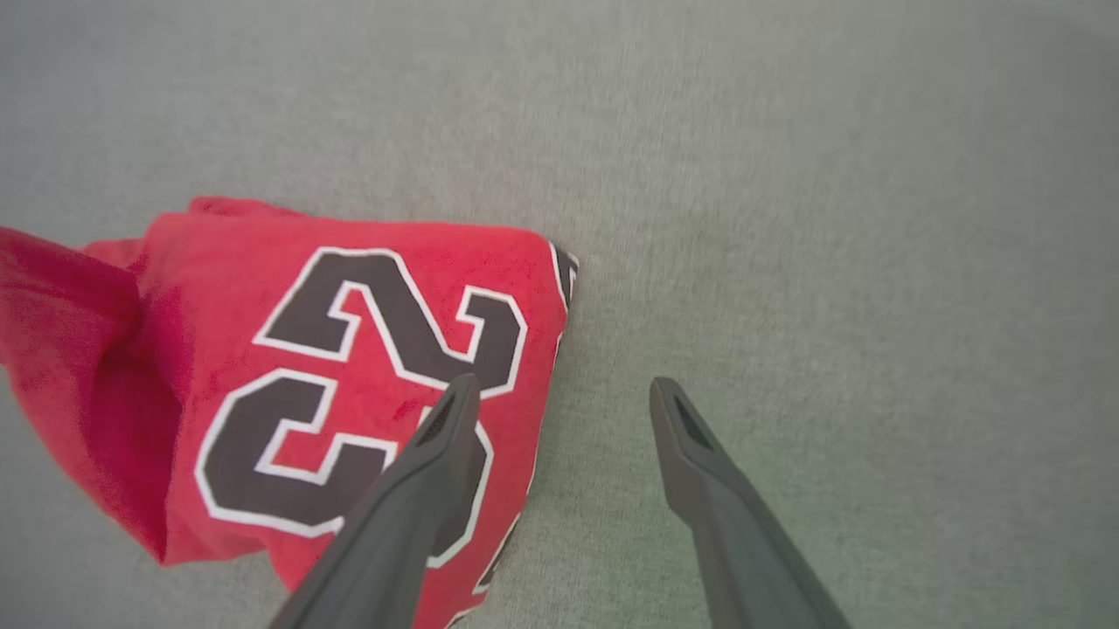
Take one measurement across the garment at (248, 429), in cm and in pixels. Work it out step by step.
Real size ≈ 11.5 cm
Opposite edges: (221, 558), (296, 213)
Apparent size = √((296 - 221)² + (558 - 213)²) = 353 px
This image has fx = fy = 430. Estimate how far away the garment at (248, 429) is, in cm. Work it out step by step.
Distance from the camera = focal length × real size / apparent size = 430 × 11.5 / 353 = 14.0 cm
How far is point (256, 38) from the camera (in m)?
0.26
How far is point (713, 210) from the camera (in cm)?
19.8
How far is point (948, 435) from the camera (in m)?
0.16
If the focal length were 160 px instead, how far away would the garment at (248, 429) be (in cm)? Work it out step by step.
Distance from the camera = focal length × real size / apparent size = 160 × 11.5 / 353 = 5.2 cm
